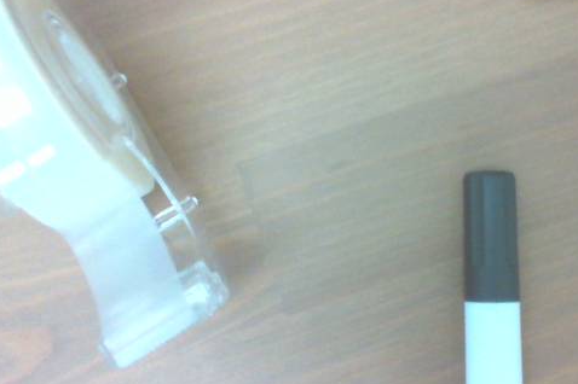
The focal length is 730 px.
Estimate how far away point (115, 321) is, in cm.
16.0
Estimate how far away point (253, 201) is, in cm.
20.6
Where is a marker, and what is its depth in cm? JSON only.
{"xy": [493, 336], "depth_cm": 19.1}
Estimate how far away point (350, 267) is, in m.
0.205
